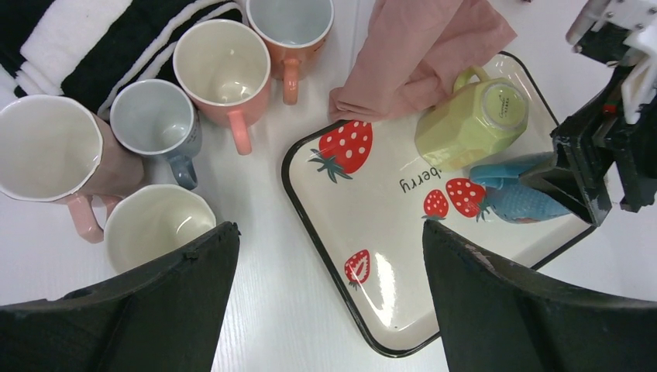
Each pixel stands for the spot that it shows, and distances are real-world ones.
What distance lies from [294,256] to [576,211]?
270 mm

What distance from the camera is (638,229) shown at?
442 mm

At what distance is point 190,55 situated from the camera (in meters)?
0.302

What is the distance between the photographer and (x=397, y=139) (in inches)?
16.14

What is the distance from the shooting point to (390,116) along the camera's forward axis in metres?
0.378

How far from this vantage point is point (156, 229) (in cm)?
32.6

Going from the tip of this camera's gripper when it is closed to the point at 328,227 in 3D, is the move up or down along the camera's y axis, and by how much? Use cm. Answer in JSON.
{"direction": "down", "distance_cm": 2.7}

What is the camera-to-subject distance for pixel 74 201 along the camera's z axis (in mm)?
257

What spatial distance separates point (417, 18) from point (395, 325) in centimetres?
30.7

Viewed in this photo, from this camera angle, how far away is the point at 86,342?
0.187 ft

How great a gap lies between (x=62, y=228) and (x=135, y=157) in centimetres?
11.8

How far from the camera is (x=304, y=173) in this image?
1.264 feet

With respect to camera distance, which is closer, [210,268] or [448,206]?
[210,268]

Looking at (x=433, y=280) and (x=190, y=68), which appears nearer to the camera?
(x=433, y=280)

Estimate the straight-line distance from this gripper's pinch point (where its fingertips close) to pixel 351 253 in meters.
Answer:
0.238

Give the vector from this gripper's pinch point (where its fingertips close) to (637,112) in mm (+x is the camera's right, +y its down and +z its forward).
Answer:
(185, -63, 51)

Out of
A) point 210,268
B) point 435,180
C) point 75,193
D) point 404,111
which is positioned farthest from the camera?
point 435,180

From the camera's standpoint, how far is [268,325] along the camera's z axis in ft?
1.170

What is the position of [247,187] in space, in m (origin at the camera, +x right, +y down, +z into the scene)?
(-0.097, 0.000, 0.376)

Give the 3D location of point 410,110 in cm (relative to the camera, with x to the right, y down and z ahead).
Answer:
(8.8, -8.8, 38.6)

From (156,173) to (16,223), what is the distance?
14.1 cm

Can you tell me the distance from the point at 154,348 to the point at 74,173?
1.105ft

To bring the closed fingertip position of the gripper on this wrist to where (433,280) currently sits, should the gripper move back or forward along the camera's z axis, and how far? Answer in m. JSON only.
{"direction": "back", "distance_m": 0.018}

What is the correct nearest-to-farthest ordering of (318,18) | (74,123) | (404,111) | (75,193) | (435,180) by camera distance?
1. (75,193)
2. (74,123)
3. (318,18)
4. (404,111)
5. (435,180)

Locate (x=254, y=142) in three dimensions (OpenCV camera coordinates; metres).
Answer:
(-0.091, -0.052, 0.386)

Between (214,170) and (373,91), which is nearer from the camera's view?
(373,91)

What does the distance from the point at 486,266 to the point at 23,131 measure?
1.125ft
